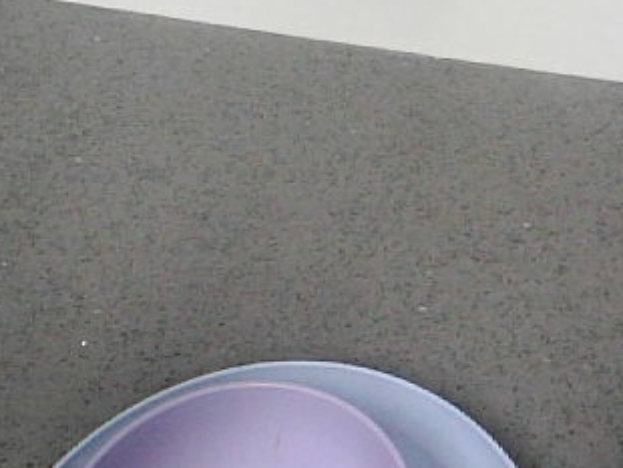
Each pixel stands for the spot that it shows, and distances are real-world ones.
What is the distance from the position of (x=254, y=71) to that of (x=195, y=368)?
0.811 ft

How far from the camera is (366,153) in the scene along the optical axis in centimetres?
59.4

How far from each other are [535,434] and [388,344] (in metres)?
0.088

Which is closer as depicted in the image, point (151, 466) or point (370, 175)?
point (151, 466)

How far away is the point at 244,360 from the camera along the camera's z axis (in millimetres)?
491

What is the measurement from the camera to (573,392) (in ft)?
1.473

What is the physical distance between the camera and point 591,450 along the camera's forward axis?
1.393 feet

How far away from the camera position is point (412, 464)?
414 millimetres

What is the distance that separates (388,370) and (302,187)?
14.6 cm

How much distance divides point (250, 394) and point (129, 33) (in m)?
0.386

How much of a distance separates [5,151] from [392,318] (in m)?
0.278

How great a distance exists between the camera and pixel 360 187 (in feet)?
1.878

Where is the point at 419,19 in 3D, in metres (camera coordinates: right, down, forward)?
(0.069, -0.137, 0.642)

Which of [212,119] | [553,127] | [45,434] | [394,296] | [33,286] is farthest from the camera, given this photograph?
[212,119]

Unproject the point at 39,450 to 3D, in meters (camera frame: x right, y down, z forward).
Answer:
(-0.123, 0.099, 0.467)

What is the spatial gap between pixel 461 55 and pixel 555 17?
70mm

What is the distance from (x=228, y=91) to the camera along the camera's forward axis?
65.4cm

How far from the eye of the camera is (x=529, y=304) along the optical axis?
49.1cm

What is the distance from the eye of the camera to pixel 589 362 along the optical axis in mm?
460

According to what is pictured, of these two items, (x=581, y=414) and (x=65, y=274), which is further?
(x=65, y=274)

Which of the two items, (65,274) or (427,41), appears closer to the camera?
(65,274)

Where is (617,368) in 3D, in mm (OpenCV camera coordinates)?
(144, 63, 455)

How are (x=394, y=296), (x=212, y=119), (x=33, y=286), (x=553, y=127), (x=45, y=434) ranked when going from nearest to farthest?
1. (x=45, y=434)
2. (x=394, y=296)
3. (x=33, y=286)
4. (x=553, y=127)
5. (x=212, y=119)
